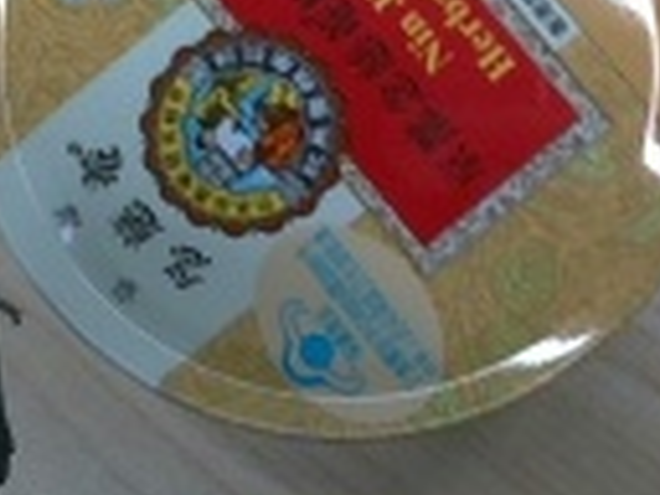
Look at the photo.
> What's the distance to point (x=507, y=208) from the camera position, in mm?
Its depth is about 97 millimeters.
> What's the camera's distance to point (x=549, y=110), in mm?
97 millimeters, roughly.
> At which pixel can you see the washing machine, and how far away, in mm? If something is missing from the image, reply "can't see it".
can't see it
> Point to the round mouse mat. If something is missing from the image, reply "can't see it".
can't see it
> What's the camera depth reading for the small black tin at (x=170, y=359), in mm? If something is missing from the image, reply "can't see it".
can't see it
